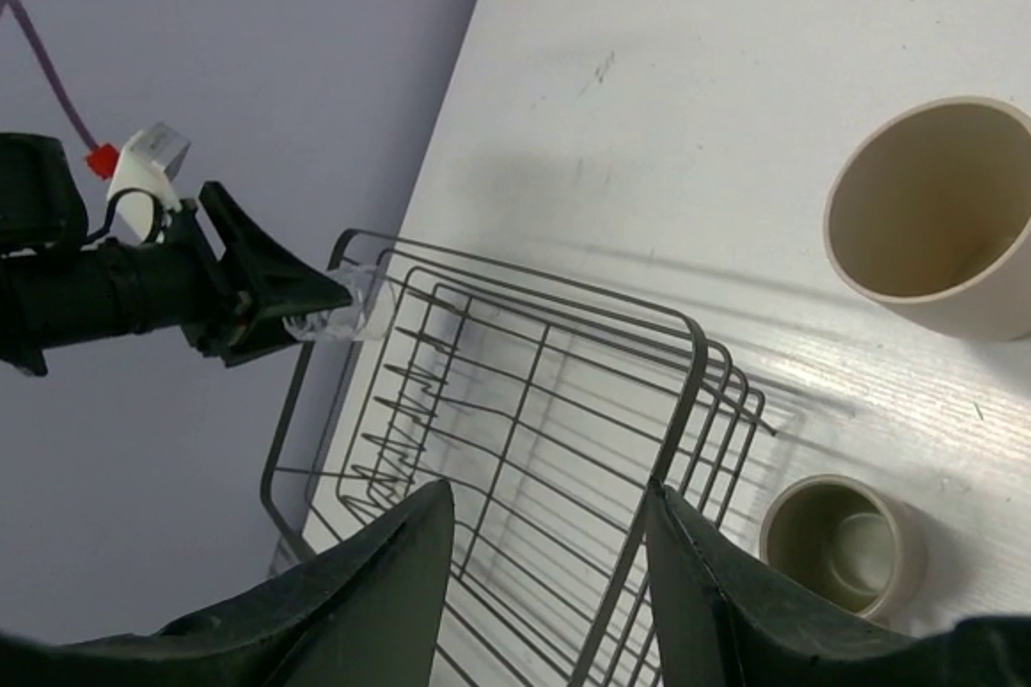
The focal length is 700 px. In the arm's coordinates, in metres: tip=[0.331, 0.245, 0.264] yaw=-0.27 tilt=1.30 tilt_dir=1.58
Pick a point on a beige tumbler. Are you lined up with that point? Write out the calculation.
Beige tumbler: pixel (950, 229)
Going straight down, the gripper lands at: (952, 567)
Gap right in the image ≈ 0.032 m
Gap up in the image ≈ 0.148 m
Image right, in the arm's axes = (cos(yaw), sin(yaw)) = (cos(-0.27), sin(-0.27)) = (0.964, -0.267)
Image up, in the arm's axes = (-sin(yaw), cos(yaw)) = (0.267, 0.964)
Move = gap right × image right + gap up × image up = 0.032 × (0.964, -0.267) + 0.148 × (0.267, 0.964) = (0.070, 0.134) m
Target = tip + move = (0.331, 0.245) + (0.070, 0.134) = (0.401, 0.379) m
Length of the move = √(0.070² + 0.134²) = 0.151 m
Lined up (within 0.02 m)? 0.151 ≥ 0.02, so no
